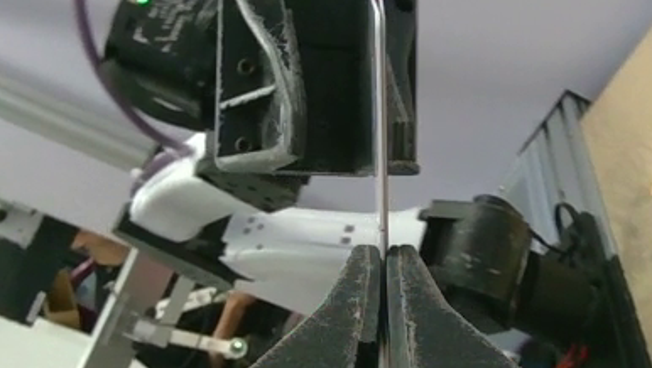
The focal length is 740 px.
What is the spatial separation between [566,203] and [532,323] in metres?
0.180

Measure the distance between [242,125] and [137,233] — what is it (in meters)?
0.392

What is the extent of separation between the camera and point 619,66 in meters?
0.748

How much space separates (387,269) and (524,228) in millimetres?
427

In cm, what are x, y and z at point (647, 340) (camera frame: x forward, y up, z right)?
(49.5, -11.0, 22.6)

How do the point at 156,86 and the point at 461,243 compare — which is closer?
the point at 156,86

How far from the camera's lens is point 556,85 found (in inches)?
30.31

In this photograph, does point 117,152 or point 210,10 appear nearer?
point 210,10

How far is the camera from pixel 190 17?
14.12 inches

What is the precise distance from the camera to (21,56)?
0.846m

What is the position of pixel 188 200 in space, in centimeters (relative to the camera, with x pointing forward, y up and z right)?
(56.4, -1.2, -10.2)

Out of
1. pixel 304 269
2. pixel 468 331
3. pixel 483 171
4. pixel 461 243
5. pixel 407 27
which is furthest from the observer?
pixel 483 171

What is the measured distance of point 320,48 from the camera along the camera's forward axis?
280 millimetres

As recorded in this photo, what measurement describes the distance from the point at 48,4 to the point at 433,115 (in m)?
0.427

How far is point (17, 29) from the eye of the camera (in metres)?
0.824

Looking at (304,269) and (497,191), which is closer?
(304,269)

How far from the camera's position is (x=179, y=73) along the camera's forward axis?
14.24 inches

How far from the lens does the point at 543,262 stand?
0.544 meters

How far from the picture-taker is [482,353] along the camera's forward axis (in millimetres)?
87

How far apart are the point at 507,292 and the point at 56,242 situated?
39.61 inches

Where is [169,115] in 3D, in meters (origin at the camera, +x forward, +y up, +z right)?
(0.402, 0.037, -0.083)

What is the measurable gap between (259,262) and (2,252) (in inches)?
32.74

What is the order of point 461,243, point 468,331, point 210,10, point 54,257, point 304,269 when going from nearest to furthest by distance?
point 468,331
point 210,10
point 461,243
point 304,269
point 54,257
